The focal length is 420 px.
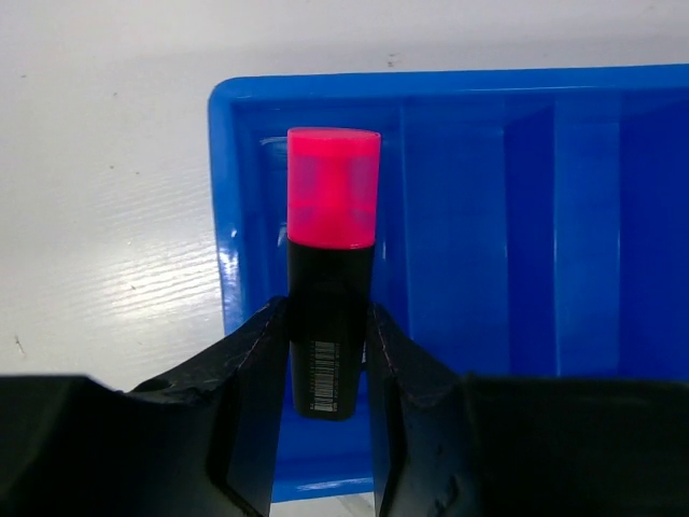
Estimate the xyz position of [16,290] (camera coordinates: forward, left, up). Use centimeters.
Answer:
(26.2, 20.6, -1.8)

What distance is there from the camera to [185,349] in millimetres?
275

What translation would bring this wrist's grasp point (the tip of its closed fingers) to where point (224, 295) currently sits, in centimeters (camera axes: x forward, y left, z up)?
(4.4, 4.9, 0.1)

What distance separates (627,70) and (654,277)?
135 mm

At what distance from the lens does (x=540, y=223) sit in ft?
0.792

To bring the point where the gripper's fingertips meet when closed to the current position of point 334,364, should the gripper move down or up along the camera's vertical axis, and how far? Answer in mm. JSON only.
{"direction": "down", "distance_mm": 18}

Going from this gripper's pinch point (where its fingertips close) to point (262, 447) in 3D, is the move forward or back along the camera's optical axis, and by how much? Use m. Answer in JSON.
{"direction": "back", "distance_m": 0.053}

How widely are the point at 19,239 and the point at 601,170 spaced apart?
379 millimetres

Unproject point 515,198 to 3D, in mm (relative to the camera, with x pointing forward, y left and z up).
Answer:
(269, -109, 41)

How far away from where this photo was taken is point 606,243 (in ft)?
0.947

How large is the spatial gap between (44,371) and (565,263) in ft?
1.152

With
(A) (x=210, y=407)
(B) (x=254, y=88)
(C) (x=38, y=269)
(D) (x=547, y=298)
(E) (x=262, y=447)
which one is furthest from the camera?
(C) (x=38, y=269)

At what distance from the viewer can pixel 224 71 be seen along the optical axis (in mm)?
261

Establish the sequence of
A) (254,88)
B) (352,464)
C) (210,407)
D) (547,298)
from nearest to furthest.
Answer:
(210,407)
(254,88)
(352,464)
(547,298)

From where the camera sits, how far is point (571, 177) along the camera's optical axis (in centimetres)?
28.2

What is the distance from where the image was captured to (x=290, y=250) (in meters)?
0.132

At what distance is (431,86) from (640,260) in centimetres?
19.1

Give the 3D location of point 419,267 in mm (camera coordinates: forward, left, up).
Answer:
(279, -49, -3)

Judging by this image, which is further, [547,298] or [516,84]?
[547,298]

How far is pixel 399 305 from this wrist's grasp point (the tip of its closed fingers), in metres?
0.136

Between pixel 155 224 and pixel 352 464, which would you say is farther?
pixel 155 224

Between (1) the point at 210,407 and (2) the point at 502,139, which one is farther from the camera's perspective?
(2) the point at 502,139

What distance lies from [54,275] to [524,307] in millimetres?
297

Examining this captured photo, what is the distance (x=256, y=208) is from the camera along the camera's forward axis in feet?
0.770

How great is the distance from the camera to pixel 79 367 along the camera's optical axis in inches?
10.64

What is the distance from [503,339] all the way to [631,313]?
0.288 feet

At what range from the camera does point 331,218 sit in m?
0.122
